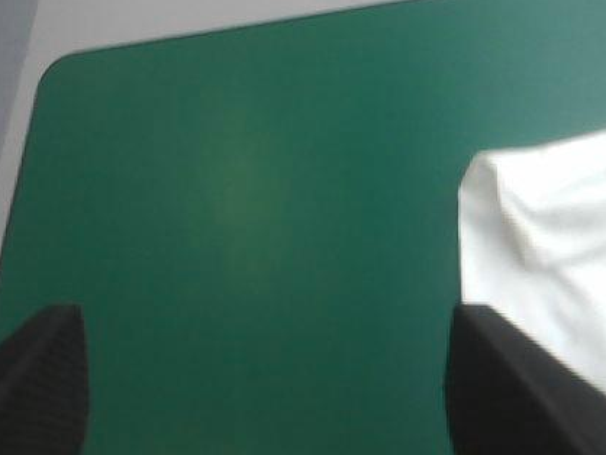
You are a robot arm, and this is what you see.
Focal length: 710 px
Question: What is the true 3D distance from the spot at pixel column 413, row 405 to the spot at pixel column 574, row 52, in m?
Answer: Best guess: 0.228 m.

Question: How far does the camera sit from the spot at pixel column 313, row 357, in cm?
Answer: 42.0 cm, roughly.

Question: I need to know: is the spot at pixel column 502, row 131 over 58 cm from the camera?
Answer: no

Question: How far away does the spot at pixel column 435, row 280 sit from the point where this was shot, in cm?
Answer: Somewhere near 41.4 cm.

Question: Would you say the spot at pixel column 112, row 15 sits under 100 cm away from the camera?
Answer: no

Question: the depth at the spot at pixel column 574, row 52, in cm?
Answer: About 43.5 cm.

